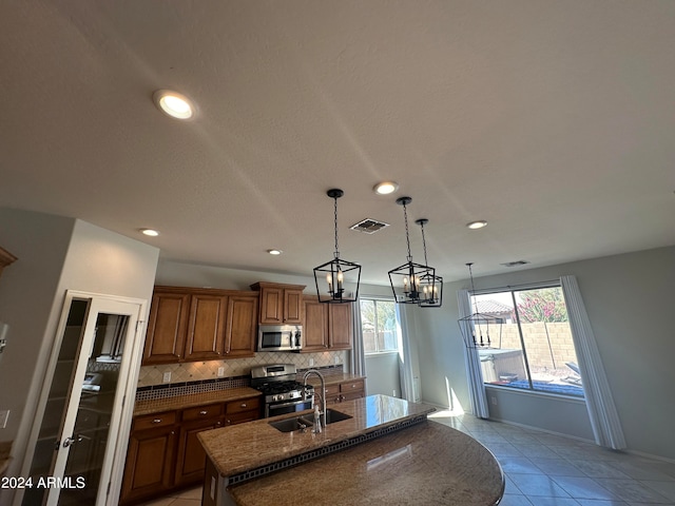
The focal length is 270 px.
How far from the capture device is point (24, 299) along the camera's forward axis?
218cm

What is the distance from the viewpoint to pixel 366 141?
1.50m

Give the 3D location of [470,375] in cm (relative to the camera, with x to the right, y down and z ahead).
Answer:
(264, 243, 541)

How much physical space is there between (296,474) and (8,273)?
8.86 feet

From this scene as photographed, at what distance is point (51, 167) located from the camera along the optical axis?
168 cm

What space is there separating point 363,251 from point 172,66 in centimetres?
280

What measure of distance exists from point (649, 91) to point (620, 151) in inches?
20.8

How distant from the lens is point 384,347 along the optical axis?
612 cm

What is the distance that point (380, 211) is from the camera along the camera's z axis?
92.9 inches

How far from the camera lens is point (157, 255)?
3299 millimetres

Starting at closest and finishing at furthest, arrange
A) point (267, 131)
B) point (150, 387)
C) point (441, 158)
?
point (267, 131), point (441, 158), point (150, 387)

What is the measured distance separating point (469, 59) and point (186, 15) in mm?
1023

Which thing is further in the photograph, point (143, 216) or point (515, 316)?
point (515, 316)

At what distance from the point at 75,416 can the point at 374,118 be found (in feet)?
10.7

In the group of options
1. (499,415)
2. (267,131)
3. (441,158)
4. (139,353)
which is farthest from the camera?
(499,415)

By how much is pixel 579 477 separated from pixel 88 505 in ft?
16.9

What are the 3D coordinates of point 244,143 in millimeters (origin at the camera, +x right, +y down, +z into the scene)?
(-510, -597, 1492)

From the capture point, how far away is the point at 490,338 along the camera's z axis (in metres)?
5.45

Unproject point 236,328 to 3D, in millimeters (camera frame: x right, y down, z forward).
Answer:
(-1439, 1077, 3900)

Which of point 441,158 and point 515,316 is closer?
point 441,158

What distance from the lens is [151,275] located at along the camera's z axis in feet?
10.5

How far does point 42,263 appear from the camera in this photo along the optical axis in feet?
7.48

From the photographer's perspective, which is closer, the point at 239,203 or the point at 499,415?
the point at 239,203
